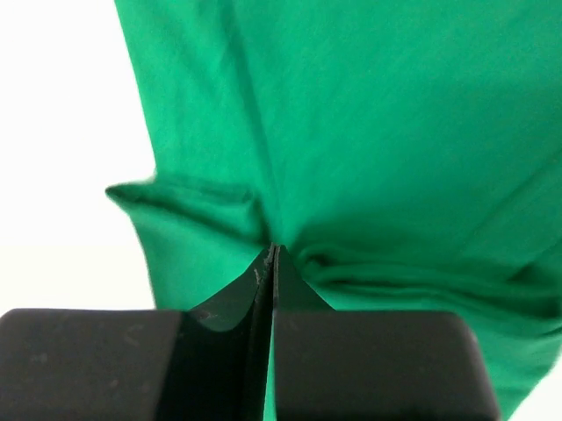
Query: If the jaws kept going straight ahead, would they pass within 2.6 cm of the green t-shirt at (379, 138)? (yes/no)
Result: No
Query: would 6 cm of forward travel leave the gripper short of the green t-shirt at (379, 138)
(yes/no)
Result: No
